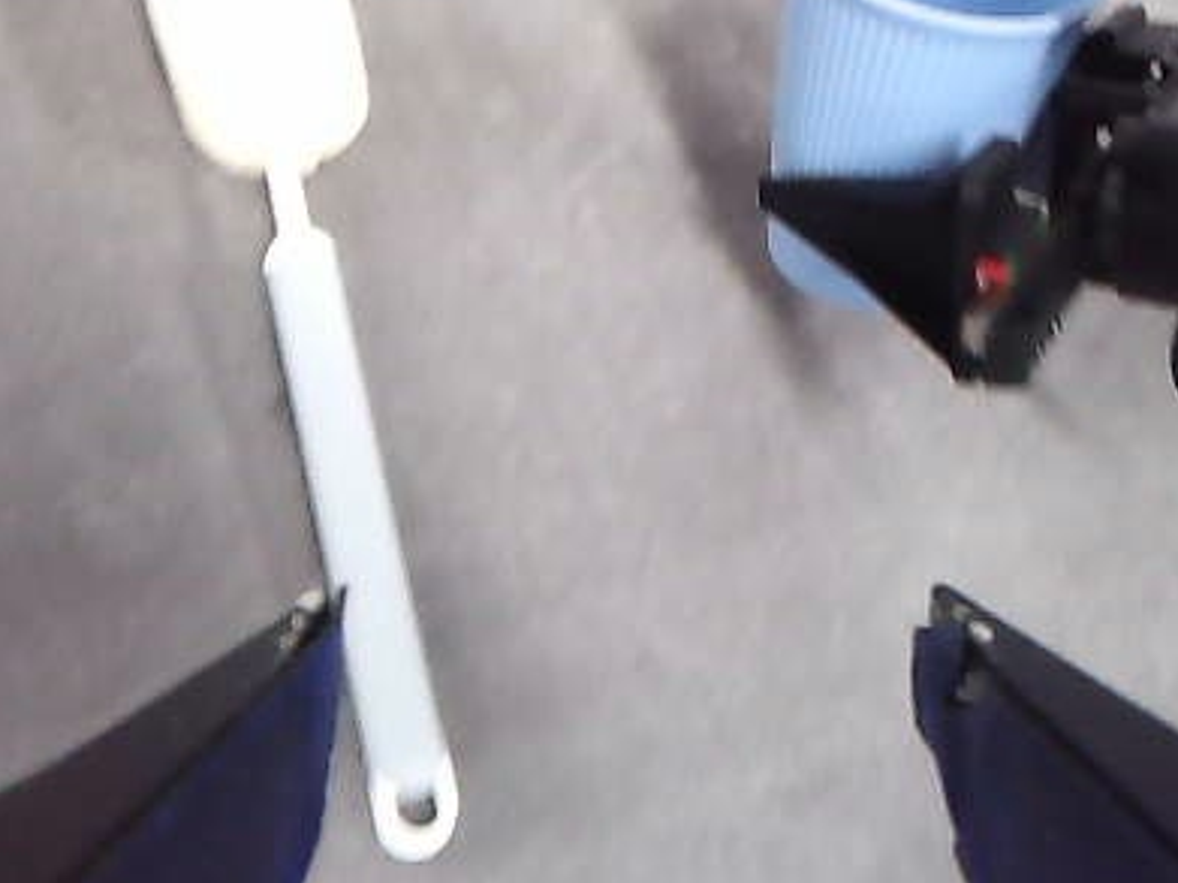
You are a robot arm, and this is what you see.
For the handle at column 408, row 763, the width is 2 centimeters.
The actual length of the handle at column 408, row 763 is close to 17 centimeters.
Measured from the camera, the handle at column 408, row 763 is 33 centimeters away.
